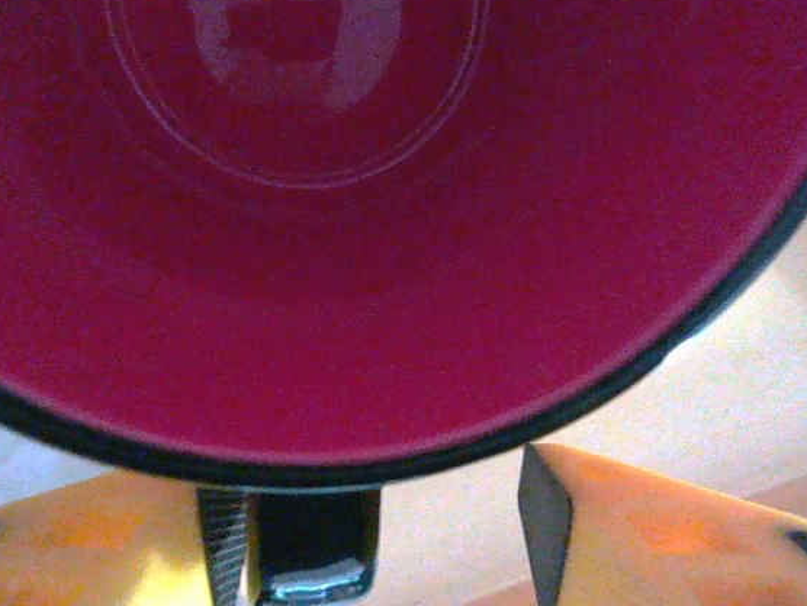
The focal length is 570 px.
**With image rows numbered from the top starting at zero, is the row number of the red cup at (351, 127) smaller than that of the black handle at (299, 541)?**
yes

**Moving at the same steady speed straight from the camera, which could the gripper reach first, the red cup at (351, 127) or the black handle at (299, 541)?**
the black handle

**Measuring distance in pixels from the image's bottom edge, which of the black handle at (299, 541) or the red cup at (351, 127) is farther?**
the red cup

